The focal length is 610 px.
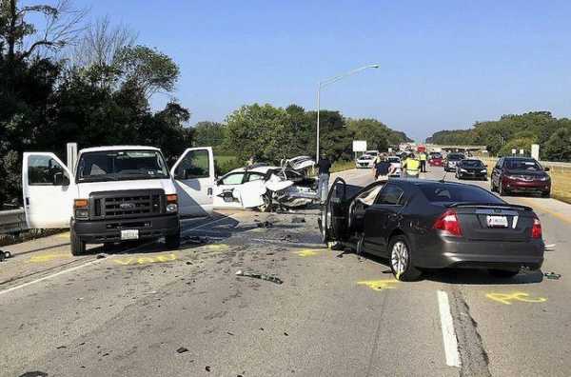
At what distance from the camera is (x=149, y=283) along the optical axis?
8.57 metres

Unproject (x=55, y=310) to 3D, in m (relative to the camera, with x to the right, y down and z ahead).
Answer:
(-2.65, 1.41, 7.09)

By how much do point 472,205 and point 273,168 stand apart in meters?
11.9

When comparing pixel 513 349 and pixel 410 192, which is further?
pixel 410 192

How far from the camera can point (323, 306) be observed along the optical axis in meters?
7.14

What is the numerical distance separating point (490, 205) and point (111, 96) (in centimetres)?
2818

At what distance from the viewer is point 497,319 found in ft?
21.6

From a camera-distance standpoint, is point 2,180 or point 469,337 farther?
point 2,180

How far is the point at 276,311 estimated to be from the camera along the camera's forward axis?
686 cm

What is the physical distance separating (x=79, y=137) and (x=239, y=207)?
13.8 meters

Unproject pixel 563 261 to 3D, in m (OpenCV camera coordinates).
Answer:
(4.85, 1.27, 10.70)

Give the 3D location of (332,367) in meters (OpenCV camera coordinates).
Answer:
(0.39, 1.46, 5.04)

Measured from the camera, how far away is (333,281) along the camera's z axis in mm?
8648

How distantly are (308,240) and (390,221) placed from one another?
162 inches

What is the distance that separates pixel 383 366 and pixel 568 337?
7.00 ft

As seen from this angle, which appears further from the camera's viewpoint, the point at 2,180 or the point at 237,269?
the point at 2,180

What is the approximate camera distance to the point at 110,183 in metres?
11.4

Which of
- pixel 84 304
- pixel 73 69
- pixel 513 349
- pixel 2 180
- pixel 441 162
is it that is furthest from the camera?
pixel 441 162

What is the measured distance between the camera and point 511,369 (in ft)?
16.4

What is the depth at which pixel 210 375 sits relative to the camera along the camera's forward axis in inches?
190

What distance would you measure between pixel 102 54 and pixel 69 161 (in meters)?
30.6

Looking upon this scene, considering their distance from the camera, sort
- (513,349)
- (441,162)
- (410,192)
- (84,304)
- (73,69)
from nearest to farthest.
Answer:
1. (513,349)
2. (84,304)
3. (410,192)
4. (73,69)
5. (441,162)

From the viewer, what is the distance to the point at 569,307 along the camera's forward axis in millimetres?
7254
